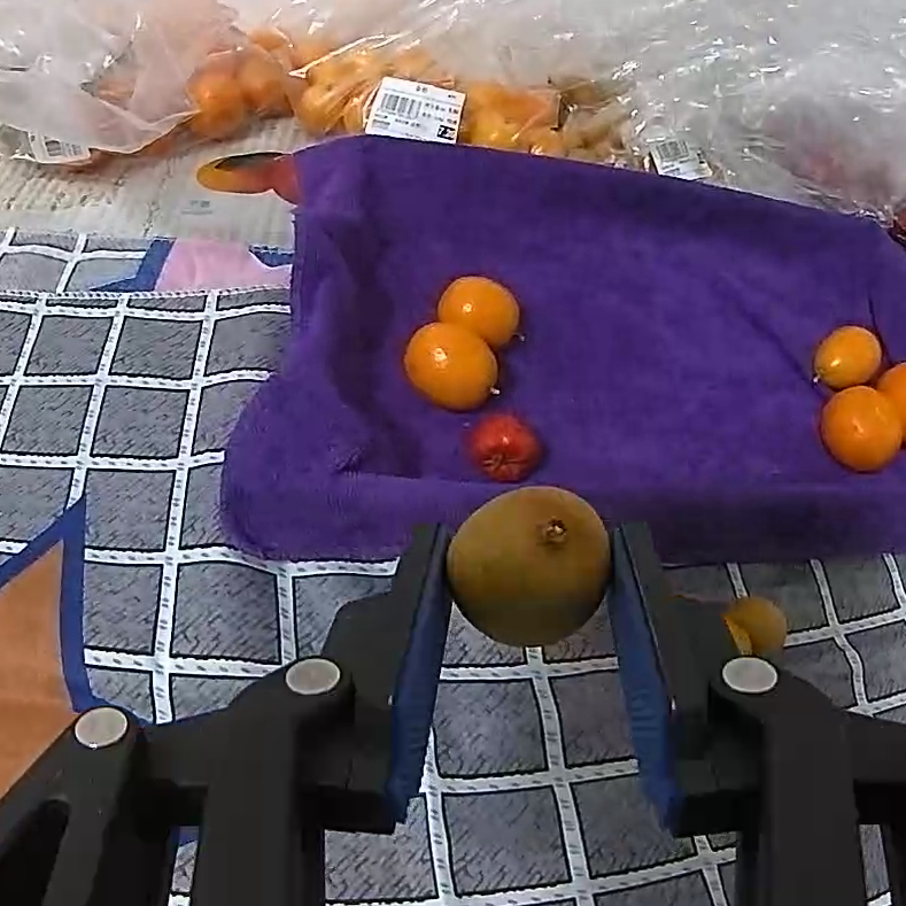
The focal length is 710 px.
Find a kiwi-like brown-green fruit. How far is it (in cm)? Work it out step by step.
Pixel: (528, 563)
Edge pixels: (463, 611), (599, 520)
Apparent size = sqrt((599 - 463)**2 + (611 - 520)**2) = 164 px
Physical size ~ 2.6 cm
Depth = focal length * physical size / apparent size = 710 * 2.6 / 164 = 11.3 cm
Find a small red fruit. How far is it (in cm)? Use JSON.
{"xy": [503, 444], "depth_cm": 25.3}
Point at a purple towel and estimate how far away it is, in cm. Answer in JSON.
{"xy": [656, 366], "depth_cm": 32.5}
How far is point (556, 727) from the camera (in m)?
0.21
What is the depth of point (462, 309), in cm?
28.6
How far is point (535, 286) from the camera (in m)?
0.34
